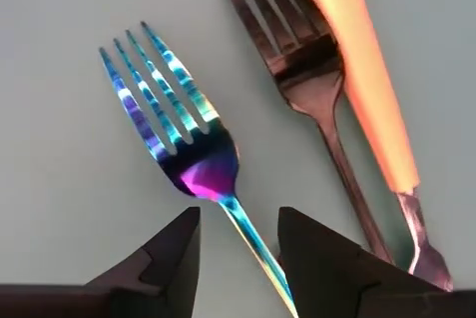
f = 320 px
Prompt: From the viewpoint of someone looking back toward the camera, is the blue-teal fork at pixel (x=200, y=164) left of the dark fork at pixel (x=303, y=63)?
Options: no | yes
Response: no

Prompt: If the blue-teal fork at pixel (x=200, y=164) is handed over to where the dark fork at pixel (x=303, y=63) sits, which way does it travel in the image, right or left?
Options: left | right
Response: right

